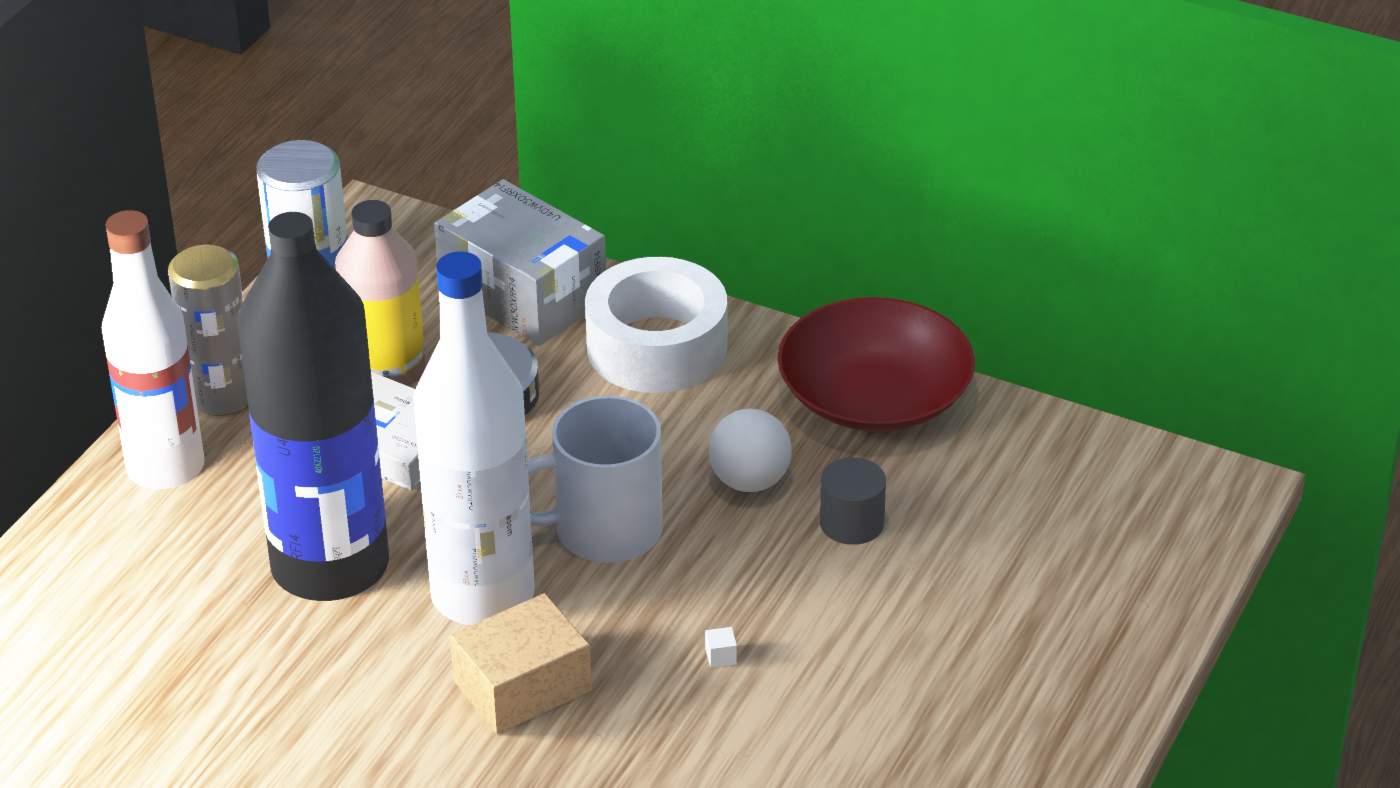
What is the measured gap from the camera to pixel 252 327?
2104 millimetres

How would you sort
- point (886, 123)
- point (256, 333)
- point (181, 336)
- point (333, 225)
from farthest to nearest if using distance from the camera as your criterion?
point (886, 123) > point (333, 225) > point (181, 336) > point (256, 333)

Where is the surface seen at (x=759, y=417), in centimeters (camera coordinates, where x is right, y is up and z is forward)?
(4.4, -1.8, 230.4)

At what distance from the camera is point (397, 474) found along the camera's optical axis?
2.334 metres

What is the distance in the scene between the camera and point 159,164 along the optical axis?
2.751 meters

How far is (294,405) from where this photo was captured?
212.5 centimetres

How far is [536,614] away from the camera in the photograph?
216.8 centimetres

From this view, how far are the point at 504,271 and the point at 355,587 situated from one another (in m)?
0.325

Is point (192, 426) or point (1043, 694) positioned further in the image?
point (192, 426)

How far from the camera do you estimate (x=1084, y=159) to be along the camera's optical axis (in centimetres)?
264.0

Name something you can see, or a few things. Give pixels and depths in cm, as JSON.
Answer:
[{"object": "bowl", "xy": [876, 363], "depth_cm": 244.1}, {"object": "bottle", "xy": [472, 459], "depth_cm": 212.2}]

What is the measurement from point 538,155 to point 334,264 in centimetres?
48.5

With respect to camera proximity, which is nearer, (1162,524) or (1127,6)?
(1162,524)

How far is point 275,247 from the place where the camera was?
2.076m

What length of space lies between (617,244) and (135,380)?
30.71 inches

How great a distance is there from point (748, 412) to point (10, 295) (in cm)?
68.8

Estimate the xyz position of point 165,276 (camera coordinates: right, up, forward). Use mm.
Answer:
(-488, 107, 2817)

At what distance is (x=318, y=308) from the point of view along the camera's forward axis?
2093mm
